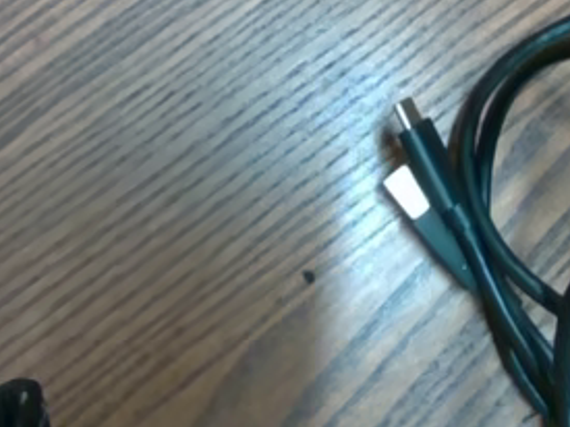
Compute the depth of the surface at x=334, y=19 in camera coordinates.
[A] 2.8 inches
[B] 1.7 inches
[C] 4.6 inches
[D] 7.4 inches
D
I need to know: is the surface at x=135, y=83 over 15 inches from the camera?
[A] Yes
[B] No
B
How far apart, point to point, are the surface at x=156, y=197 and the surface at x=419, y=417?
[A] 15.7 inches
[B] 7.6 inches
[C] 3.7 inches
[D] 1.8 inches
C
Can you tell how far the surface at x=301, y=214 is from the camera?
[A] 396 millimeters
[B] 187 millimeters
B
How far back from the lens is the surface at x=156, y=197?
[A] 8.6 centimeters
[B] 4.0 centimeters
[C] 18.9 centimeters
C
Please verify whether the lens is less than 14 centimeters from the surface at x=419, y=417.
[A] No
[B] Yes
A
